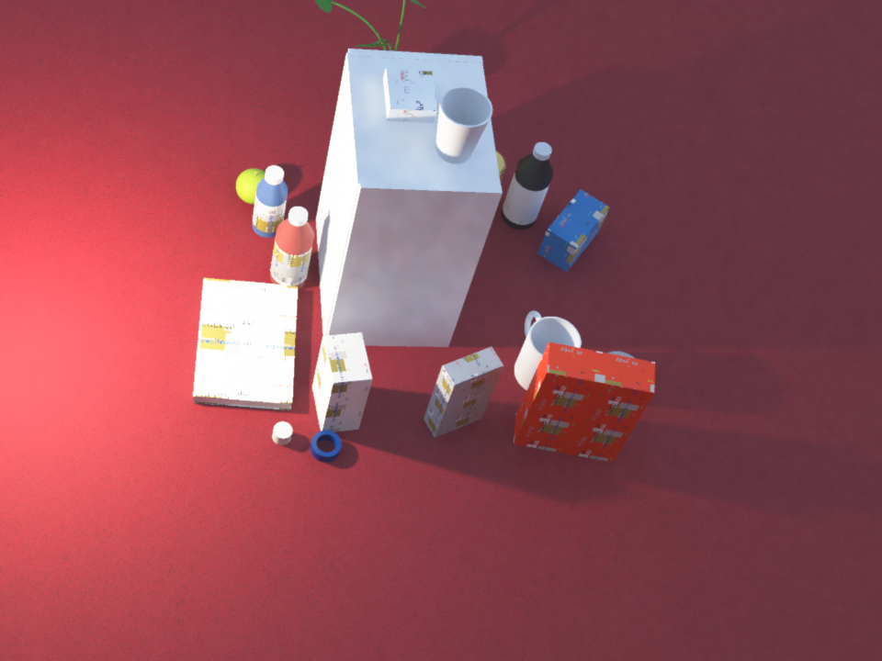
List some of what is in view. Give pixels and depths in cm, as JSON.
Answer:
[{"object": "bottle", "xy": [292, 250], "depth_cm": 235.3}]

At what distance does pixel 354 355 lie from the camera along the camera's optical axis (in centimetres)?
221.8

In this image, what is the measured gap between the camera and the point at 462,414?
7.629ft

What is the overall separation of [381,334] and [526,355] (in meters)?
0.241

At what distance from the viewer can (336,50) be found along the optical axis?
2770 millimetres

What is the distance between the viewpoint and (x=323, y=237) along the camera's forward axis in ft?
7.979

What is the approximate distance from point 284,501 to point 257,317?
0.326 meters

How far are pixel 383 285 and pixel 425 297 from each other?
8.0cm

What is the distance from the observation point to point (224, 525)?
7.214 ft

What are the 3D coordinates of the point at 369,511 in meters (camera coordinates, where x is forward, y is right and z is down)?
(2.256, -0.110, 0.281)

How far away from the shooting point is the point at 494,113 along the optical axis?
9.040ft

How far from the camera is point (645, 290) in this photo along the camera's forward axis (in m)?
2.590

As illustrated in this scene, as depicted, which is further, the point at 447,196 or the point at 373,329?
the point at 373,329

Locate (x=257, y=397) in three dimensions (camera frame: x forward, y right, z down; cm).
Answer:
(230.4, -29.0, 10.7)

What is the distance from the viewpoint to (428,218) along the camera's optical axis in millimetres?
2137

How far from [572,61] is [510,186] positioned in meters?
0.434

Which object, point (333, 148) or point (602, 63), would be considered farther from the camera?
point (602, 63)

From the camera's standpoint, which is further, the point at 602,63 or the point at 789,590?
the point at 602,63
